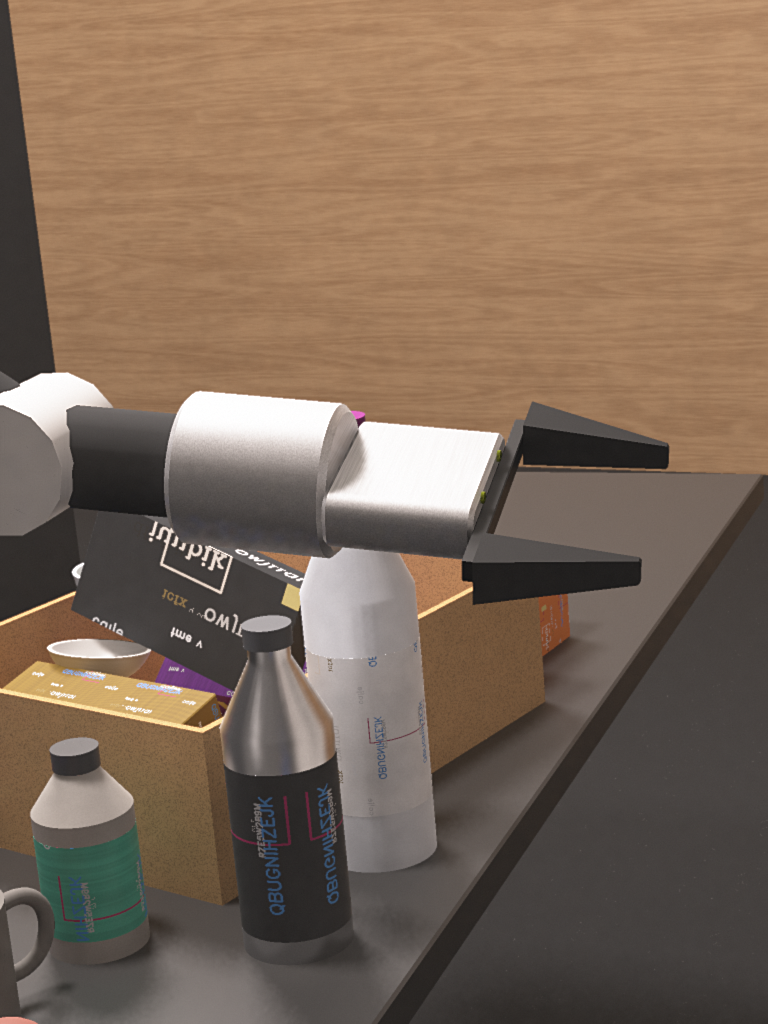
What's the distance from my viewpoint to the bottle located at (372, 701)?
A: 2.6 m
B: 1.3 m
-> B
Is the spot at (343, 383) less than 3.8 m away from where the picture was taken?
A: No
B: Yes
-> A
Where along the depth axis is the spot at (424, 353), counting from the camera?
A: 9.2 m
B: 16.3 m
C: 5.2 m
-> C
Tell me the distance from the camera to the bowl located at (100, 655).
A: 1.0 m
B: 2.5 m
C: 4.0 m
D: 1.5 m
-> D
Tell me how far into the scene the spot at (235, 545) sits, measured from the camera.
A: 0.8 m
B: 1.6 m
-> A
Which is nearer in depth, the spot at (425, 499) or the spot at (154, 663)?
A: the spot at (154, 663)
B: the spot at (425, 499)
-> B
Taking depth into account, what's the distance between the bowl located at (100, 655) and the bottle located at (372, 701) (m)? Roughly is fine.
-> 0.3 m
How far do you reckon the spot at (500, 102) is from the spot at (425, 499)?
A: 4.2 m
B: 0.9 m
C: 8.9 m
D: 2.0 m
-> A
